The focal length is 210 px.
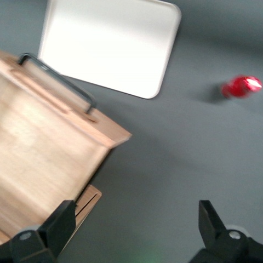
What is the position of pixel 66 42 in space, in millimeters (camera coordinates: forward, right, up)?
(651, -196, 271)

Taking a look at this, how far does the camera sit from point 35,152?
0.437 meters

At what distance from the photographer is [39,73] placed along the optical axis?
1.301ft

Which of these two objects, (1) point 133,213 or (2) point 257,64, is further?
(1) point 133,213

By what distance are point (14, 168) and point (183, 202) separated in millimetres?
473

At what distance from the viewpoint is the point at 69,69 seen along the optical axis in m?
0.659

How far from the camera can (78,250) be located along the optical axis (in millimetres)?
738

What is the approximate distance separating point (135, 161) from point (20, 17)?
1.856ft

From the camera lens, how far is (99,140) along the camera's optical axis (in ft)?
1.040

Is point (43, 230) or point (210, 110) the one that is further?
point (210, 110)

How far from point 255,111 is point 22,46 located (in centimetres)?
73.2

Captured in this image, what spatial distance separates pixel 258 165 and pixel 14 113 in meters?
0.641

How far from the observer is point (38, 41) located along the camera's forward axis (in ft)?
2.192

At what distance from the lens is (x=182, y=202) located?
0.649 metres

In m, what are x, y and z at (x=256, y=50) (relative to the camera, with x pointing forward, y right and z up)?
(0.555, 0.346, 0.224)

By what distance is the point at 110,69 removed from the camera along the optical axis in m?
0.636

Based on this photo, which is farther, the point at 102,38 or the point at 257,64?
the point at 102,38
